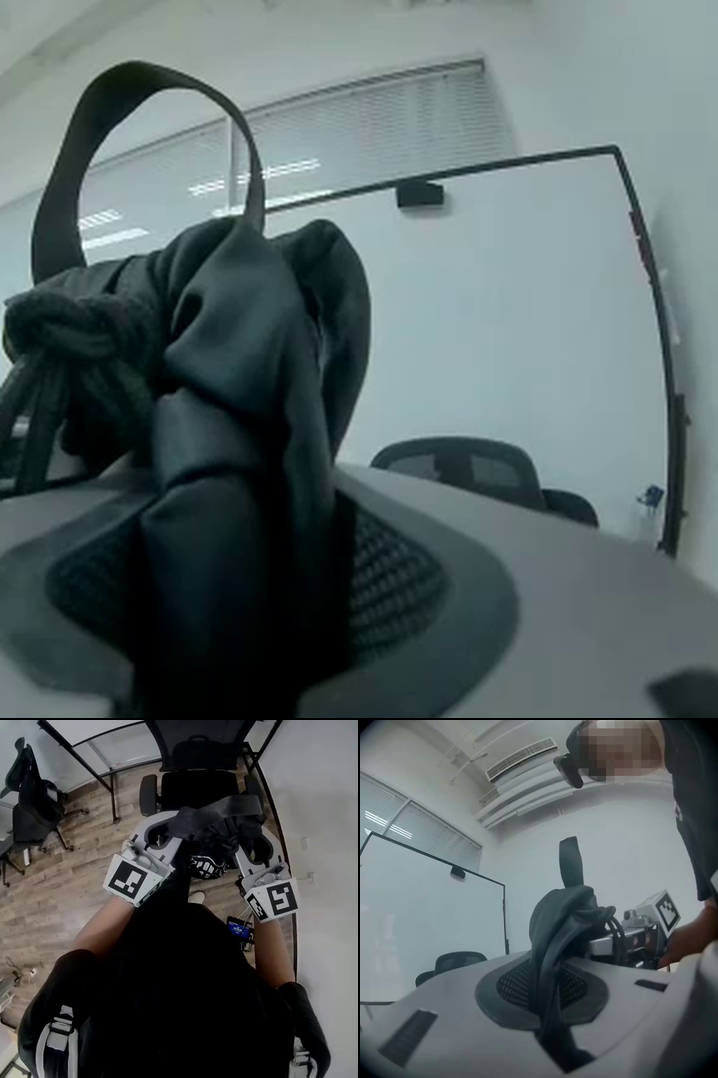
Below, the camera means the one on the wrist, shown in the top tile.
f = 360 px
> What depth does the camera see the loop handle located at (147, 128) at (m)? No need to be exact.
1.4 m
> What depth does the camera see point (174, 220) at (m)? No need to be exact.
1.4 m
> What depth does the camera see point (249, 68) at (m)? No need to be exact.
1.3 m
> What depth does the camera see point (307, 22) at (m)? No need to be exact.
1.3 m
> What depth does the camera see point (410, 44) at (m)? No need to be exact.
1.2 m
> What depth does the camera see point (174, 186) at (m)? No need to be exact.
1.4 m
